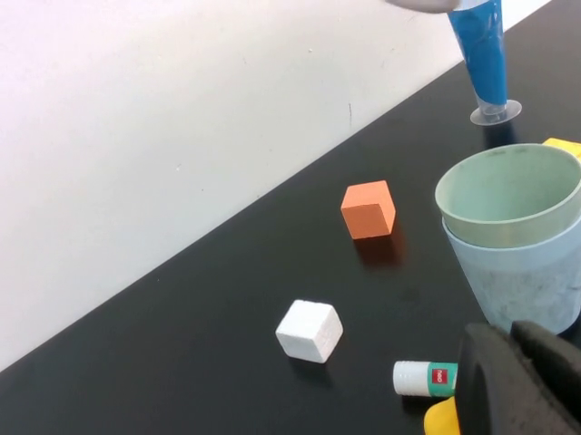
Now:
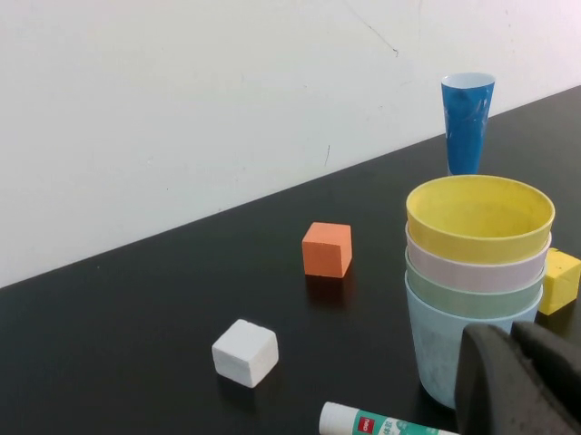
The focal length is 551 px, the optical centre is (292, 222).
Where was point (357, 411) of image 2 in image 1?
[428, 364]
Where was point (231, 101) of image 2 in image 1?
[240, 88]
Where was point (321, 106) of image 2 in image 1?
[331, 66]
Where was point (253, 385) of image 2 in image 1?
[324, 360]
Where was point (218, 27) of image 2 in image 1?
[207, 18]
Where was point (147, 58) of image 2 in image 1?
[148, 69]
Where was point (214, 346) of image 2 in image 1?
[278, 332]
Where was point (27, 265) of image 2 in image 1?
[93, 293]
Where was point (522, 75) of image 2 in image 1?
out of view
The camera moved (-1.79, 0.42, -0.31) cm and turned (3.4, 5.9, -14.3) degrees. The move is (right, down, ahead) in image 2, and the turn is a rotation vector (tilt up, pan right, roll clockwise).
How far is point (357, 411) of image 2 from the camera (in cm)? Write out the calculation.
Match in image 1: (428, 364)
Lens distortion: small
Without the rotation = (428, 364) rotated by (-3.4, -5.9, 14.3) degrees = (329, 419)
Shift in x = 329 - 357 = -28 px
Pixels from centre = 329 - 292 = 37 px
Depth = (focal length · move right - pixels from centre · move ahead) / shift = (551 · (-1.79) - 37 · (-0.31)) / (-28) = (-986.29 - (-11.47)) / (-28) = -974.82 / (-28) = 34.8 cm
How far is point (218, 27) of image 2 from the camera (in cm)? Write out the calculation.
Match in image 1: (207, 18)
Lens distortion: small
Without the rotation = (207, 18) rotated by (-3.4, -5.9, 14.3) degrees = (200, 30)
Shift in x = 200 - 218 = -18 px
Pixels from centre = 200 - 292 = -92 px
Depth = (focal length · move right - pixels from centre · move ahead) / shift = (551 · (-1.79) - (-92) · (-0.31)) / (-18) = (-986.29 - 28.52) / (-18) = -1014.81 / (-18) = 56.4 cm
